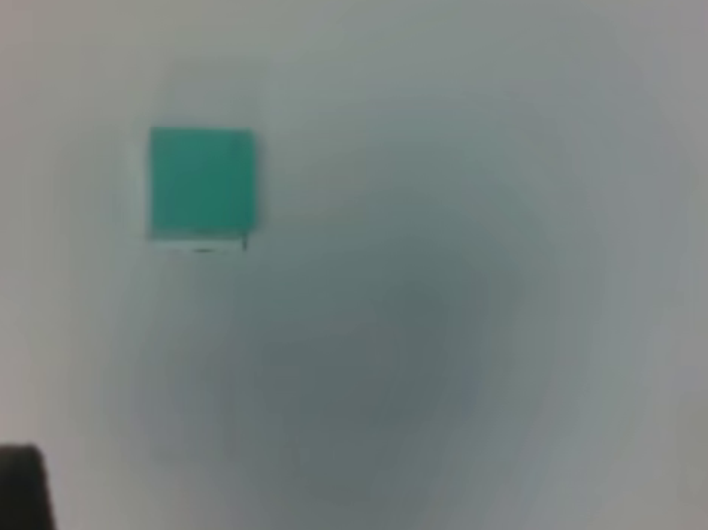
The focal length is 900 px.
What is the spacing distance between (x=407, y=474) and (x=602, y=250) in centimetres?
14.9

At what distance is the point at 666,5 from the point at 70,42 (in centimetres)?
30.7

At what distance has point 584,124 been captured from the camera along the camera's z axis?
45.8cm

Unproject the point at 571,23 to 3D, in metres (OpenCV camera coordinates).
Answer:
(0.112, -0.125, 0.465)

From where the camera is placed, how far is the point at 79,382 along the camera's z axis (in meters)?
0.372

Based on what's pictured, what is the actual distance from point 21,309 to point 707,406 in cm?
32.6

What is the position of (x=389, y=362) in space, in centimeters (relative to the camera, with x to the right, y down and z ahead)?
(1.6, 4.4, 41.0)

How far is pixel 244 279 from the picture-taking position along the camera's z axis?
1.304 ft

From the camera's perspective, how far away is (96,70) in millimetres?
393

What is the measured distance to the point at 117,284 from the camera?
381 millimetres

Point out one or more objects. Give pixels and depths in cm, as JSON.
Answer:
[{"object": "teal cube", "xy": [200, 184], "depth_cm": 35.7}]

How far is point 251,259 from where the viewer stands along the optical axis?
40.0 centimetres

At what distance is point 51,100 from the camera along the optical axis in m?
0.385

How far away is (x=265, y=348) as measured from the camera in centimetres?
39.6

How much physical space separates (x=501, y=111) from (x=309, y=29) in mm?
102
